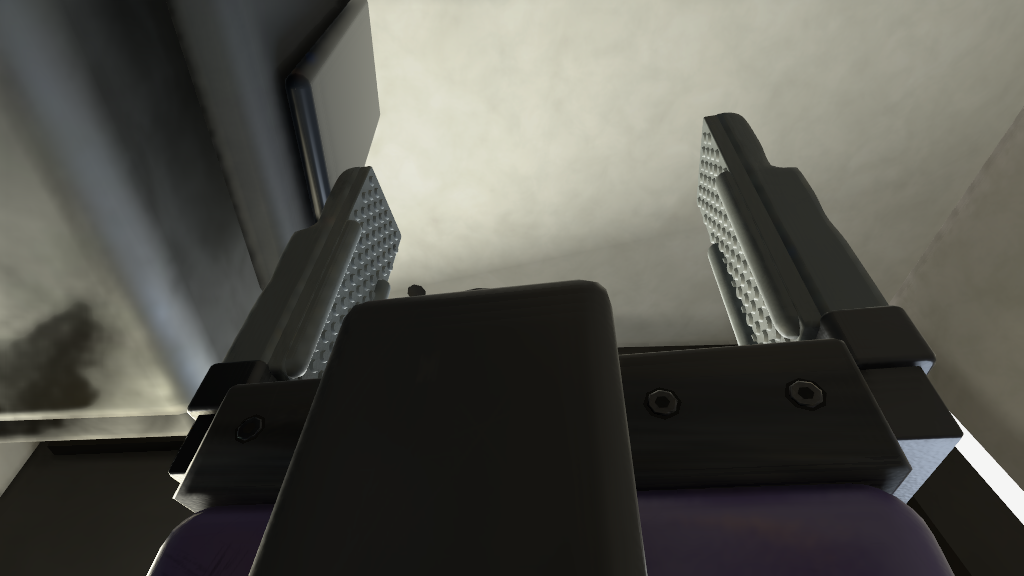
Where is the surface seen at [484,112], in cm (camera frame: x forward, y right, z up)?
(301.7, -16.3, 104.0)

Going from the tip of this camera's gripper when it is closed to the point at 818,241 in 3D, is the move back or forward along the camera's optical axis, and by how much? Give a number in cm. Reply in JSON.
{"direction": "back", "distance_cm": 5.9}

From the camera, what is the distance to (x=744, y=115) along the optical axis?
3.169 meters

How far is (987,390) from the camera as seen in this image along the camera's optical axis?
3690mm

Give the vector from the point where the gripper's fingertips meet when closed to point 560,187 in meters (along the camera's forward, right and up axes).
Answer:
(3.220, 0.314, 0.634)

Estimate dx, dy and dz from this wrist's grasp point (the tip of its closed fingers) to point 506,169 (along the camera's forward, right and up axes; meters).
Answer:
(3.105, -0.042, 0.727)

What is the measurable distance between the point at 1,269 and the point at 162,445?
3843 millimetres

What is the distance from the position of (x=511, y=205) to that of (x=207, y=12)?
3.185 meters

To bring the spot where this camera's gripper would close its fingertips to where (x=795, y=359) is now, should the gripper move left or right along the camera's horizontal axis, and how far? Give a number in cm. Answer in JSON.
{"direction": "right", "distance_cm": 3.1}

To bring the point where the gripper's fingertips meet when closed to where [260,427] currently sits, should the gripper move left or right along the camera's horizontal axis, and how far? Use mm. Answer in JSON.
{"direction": "left", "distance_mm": 45}

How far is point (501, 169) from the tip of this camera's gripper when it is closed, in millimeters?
3186

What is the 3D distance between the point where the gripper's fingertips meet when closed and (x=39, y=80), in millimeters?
243

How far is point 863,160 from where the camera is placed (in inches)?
135.64

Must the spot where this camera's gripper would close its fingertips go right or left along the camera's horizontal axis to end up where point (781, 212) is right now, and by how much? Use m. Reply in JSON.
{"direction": "right", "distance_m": 0.048}

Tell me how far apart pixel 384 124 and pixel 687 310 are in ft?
9.024

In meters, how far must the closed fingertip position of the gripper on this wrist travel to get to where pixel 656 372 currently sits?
0.095

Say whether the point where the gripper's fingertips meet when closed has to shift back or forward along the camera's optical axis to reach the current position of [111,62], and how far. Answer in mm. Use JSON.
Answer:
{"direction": "forward", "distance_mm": 109}

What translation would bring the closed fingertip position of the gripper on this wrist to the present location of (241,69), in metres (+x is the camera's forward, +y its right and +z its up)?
(0.141, -0.164, 0.095)

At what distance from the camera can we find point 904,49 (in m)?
2.997

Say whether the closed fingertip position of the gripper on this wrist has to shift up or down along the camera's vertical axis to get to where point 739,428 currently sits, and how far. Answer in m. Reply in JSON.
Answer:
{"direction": "down", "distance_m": 0.050}
